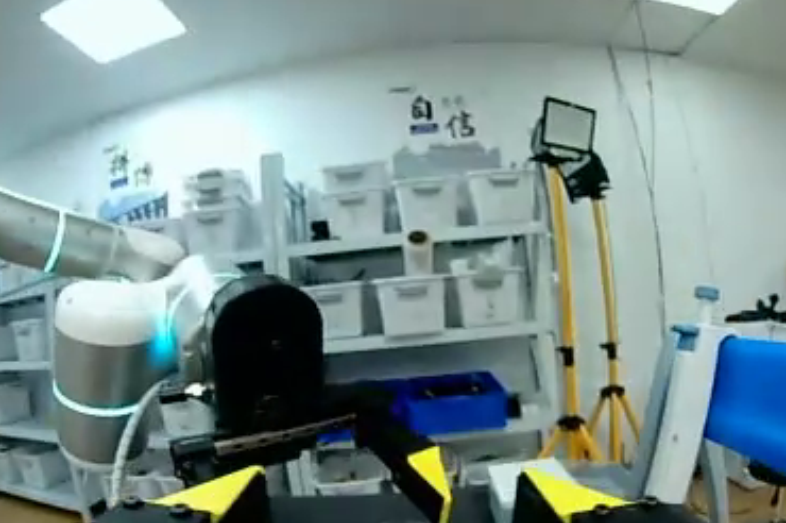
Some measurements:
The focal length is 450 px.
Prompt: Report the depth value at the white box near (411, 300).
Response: 1.774 metres

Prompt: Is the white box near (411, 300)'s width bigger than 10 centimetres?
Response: yes

